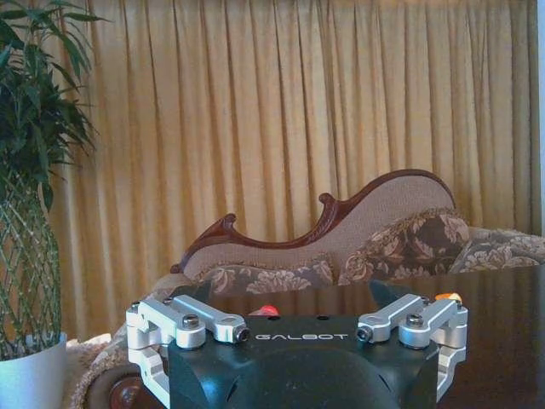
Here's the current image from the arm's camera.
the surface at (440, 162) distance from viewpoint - 258 cm.
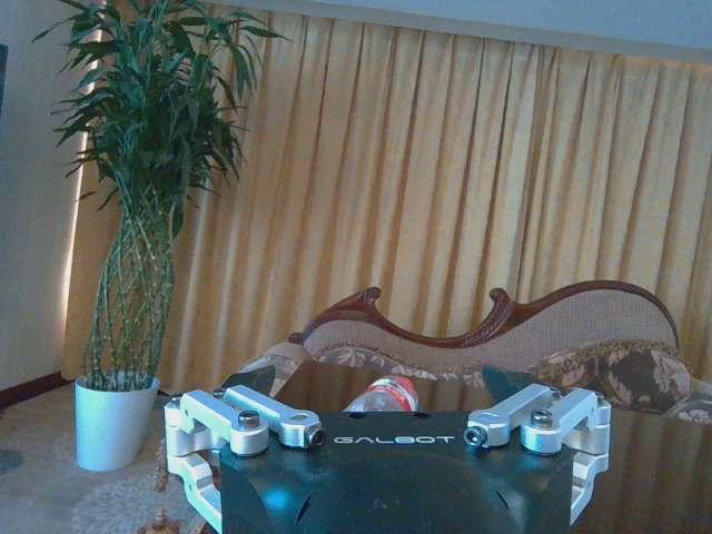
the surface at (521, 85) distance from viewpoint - 242 cm.
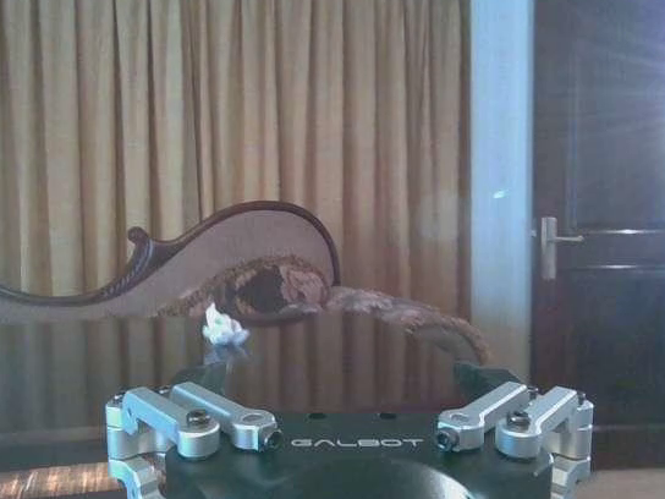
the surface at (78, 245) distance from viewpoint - 223 cm.
